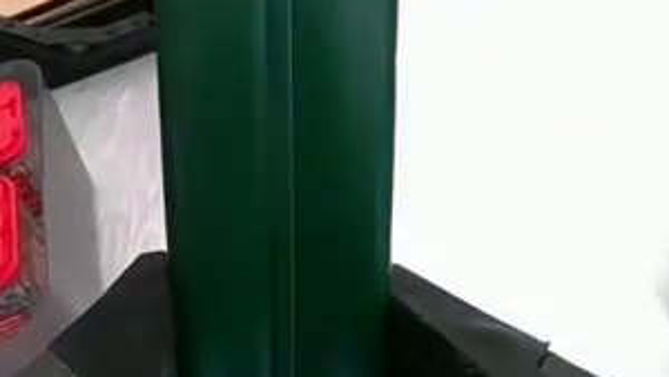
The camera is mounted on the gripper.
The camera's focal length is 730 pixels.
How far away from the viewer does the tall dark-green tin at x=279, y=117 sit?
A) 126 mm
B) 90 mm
B) 90 mm
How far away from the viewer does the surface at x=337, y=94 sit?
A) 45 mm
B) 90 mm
B) 90 mm
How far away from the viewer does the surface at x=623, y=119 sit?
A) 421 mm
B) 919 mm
A) 421 mm
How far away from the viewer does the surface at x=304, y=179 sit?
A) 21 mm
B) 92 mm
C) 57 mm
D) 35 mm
B) 92 mm
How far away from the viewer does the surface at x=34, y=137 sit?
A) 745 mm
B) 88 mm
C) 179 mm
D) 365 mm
D) 365 mm
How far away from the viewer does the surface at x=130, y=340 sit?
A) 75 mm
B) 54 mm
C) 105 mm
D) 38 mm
A) 75 mm
